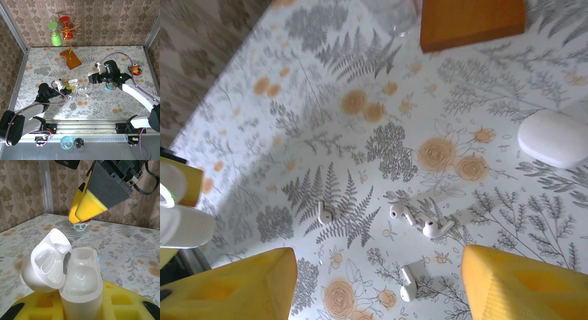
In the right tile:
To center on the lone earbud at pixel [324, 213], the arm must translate left.
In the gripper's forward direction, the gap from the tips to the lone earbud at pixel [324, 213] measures 19.4 cm.
